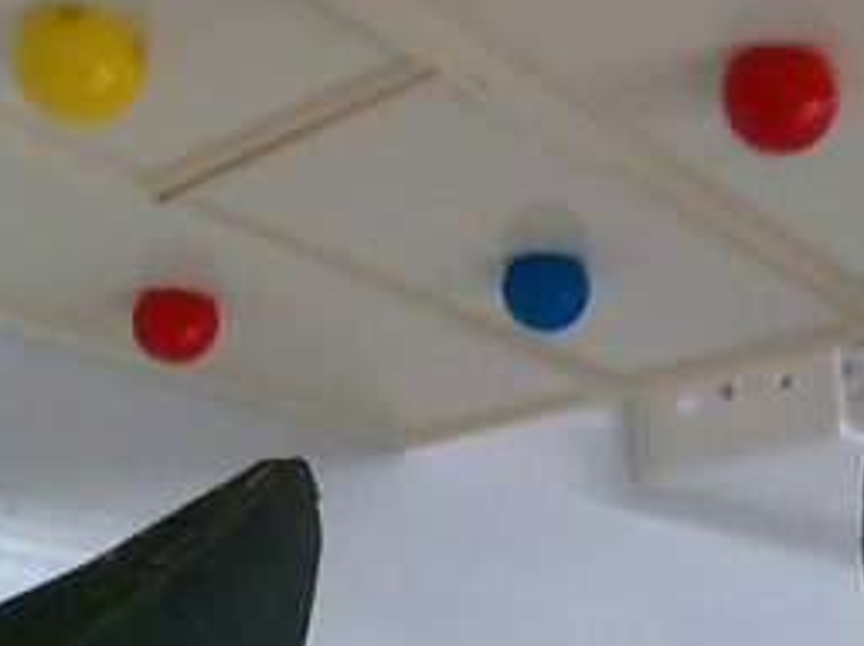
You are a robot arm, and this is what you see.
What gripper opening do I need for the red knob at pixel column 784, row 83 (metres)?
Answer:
0.018 metres
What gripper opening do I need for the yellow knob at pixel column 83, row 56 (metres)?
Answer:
0.018 metres
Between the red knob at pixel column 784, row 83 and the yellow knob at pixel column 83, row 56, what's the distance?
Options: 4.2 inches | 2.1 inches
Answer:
4.2 inches
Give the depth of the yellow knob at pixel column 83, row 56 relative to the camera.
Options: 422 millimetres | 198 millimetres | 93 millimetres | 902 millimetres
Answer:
198 millimetres
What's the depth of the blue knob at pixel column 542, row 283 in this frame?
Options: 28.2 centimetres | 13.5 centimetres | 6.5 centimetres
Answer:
28.2 centimetres
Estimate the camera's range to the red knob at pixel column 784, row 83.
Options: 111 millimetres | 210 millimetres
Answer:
210 millimetres
